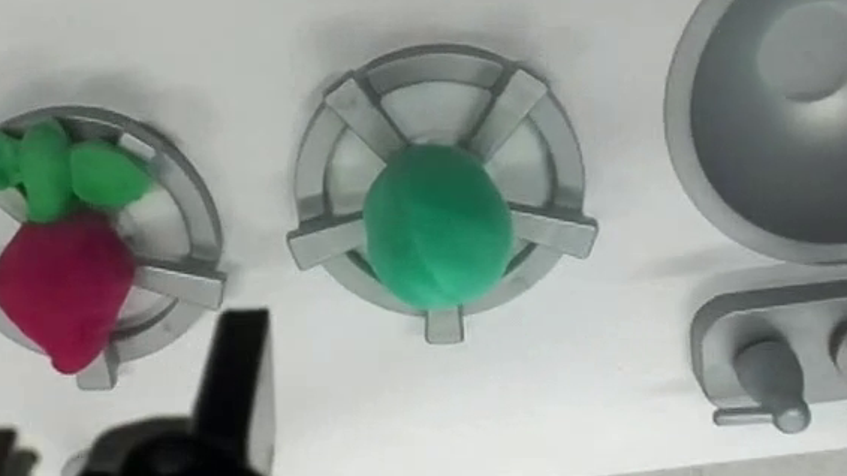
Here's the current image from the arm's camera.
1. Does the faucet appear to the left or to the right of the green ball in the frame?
right
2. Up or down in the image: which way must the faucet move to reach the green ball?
up
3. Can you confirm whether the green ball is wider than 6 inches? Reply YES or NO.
NO
